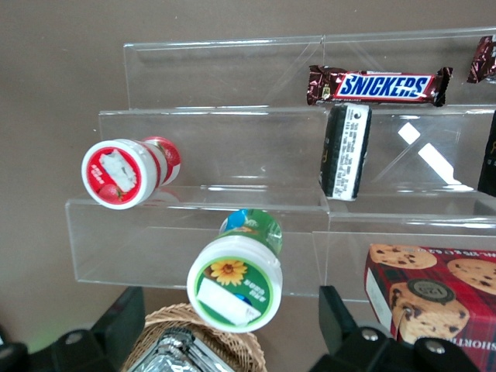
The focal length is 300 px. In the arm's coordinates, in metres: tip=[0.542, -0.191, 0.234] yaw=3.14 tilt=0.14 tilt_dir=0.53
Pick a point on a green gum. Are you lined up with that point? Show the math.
Green gum: pixel (235, 280)
Where the gripper would land: (236, 278)
Error right in the picture ~ 0.000 m
Error up in the picture ~ -0.002 m
Picture right, in the arm's axes = (cos(yaw), sin(yaw)) = (cos(3.14), sin(3.14)) = (-1.000, 0.002)
Picture up, in the arm's axes = (-sin(yaw), cos(yaw)) = (-0.002, -1.000)
Move = error right * picture right + error up * picture up = 0.000 * (-1.000, 0.002) + (-0.002) * (-0.002, -1.000) = (0.000, 0.002) m
Target = tip + move = (0.542, -0.191) + (0.000, 0.002) = (0.542, -0.189) m
Length of the move = sqrt(0.000**2 + 0.002**2) = 0.002 m
Lined up (within 0.02 m)? 0.002 < 0.02, so yes
